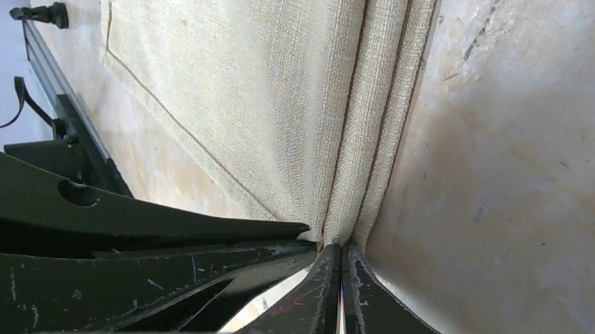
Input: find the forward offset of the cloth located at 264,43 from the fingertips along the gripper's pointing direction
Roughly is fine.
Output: 3 inches
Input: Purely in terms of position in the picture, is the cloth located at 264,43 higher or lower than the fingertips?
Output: higher
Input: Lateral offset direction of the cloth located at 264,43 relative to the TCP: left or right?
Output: left
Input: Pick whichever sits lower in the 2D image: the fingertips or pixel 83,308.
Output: pixel 83,308
